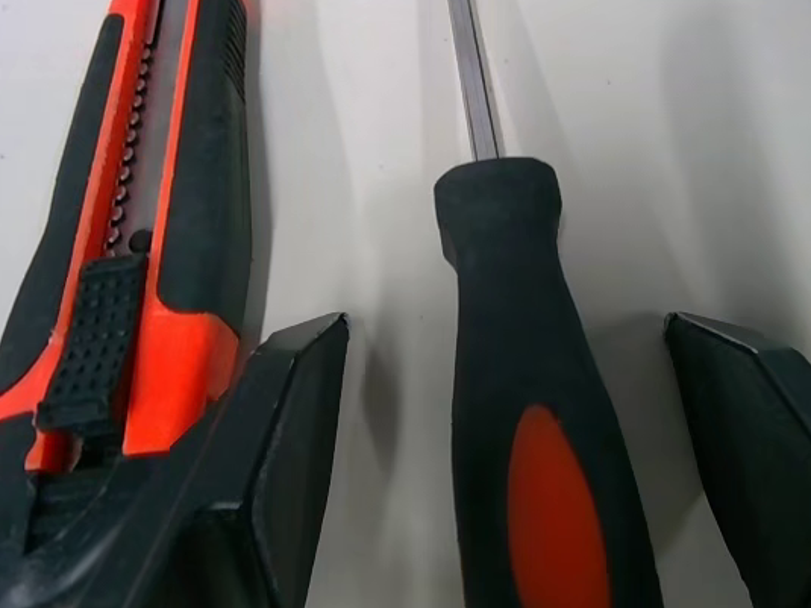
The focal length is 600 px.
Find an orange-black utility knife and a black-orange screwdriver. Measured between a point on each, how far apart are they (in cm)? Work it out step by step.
Orange-black utility knife: pixel (129, 287), depth ≈ 9.6 cm
Black-orange screwdriver: pixel (529, 469), depth ≈ 7.7 cm
Difference in the image plane ≈ 6.7 cm
Depth difference = 9.6 - 7.7 = 1.9 cm
Total distance = sqrt(difference in the image plane^2 + depth difference^2) = sqrt(6.7^2 + 1.9^2) = 7.0 cm
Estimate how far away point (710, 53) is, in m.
0.13
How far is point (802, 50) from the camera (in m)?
0.13
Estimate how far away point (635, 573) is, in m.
0.07
